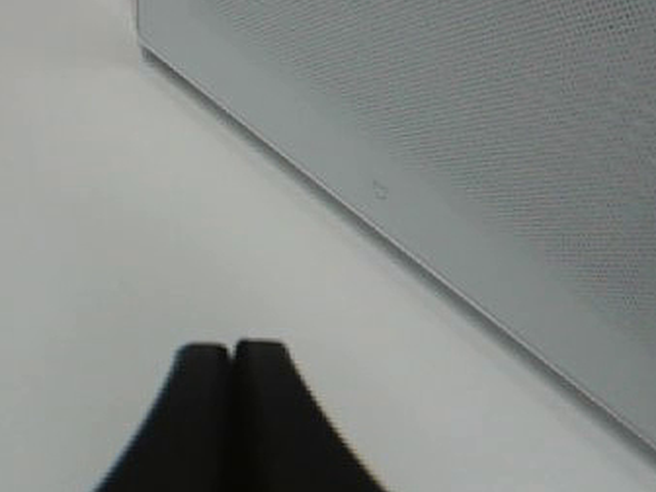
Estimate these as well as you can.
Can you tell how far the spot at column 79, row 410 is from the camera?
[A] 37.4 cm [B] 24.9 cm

[A]

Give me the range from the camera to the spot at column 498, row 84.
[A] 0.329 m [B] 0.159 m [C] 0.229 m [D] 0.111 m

[A]

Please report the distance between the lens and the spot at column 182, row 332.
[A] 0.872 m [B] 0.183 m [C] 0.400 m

[C]

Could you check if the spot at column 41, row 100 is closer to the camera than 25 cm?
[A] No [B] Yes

[A]

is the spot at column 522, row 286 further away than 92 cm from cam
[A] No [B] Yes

[A]

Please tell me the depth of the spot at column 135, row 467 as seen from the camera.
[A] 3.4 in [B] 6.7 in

[A]

